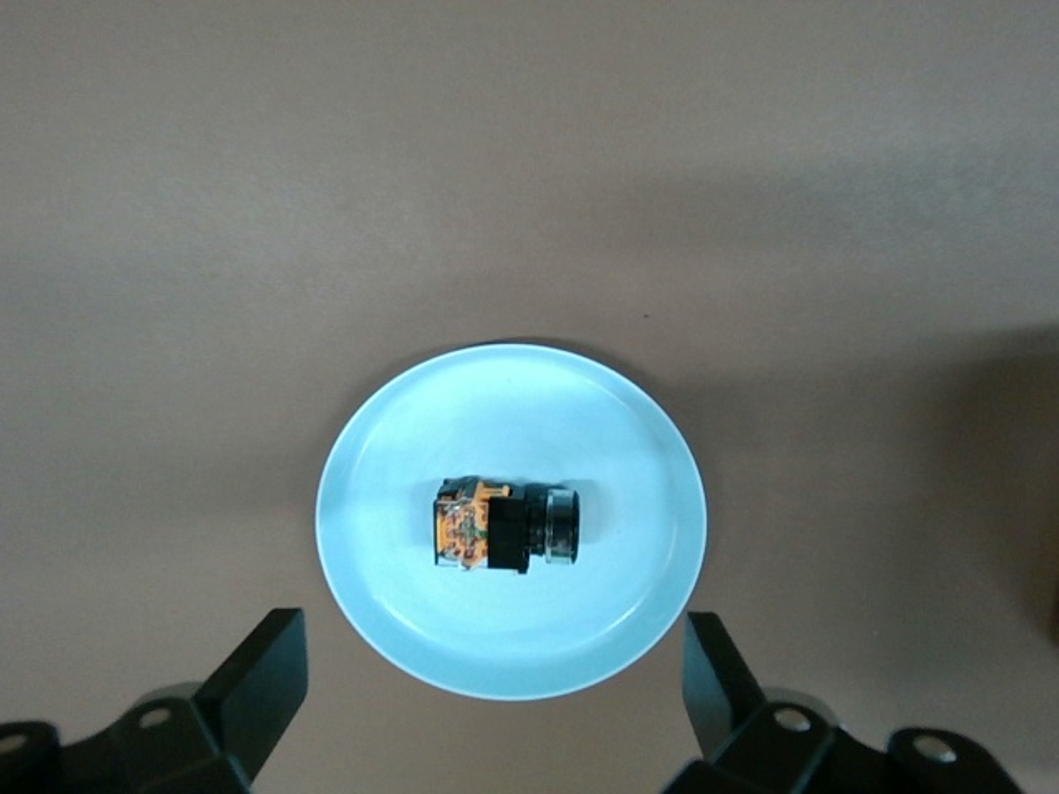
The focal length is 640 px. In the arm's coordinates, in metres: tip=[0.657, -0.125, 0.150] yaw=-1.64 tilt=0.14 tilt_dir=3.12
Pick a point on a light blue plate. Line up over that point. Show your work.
Light blue plate: at (502, 412)
Where the gripper would land: (510, 459)
Gap right in the picture ≈ -0.004 m
Gap up in the picture ≈ 0.024 m
Picture right, in the arm's axes = (cos(yaw), sin(yaw)) = (cos(-1.64), sin(-1.64)) = (-0.069, -0.998)
Picture up, in the arm's axes = (-sin(yaw), cos(yaw)) = (0.998, -0.069)
Move = gap right · picture right + gap up · picture up = -0.004 · (-0.069, -0.998) + 0.024 · (0.998, -0.069) = (0.024, 0.002) m
Target = tip + move = (0.657, -0.125) + (0.024, 0.002) = (0.681, -0.123) m
Distance to move = √(0.024² + 0.002²) = 0.024 m
Already lined up (within 0.02 m)? 0.024 ≥ 0.02, so no
